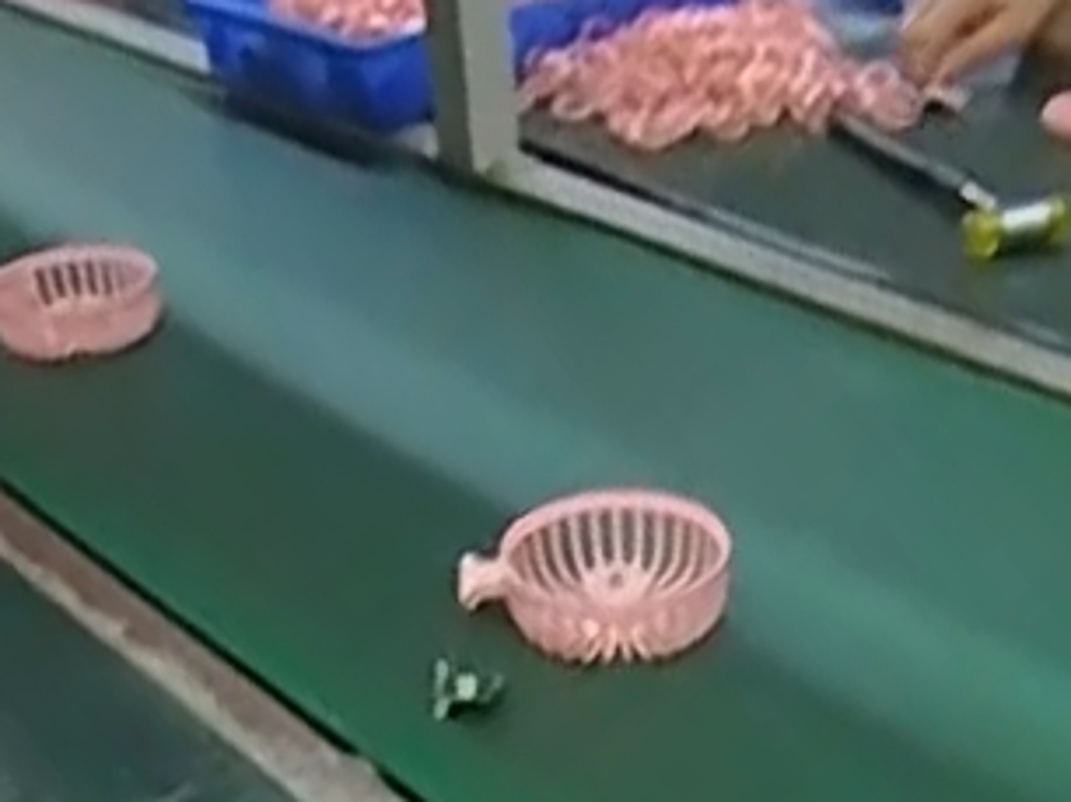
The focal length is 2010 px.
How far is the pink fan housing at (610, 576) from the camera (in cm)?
79.0
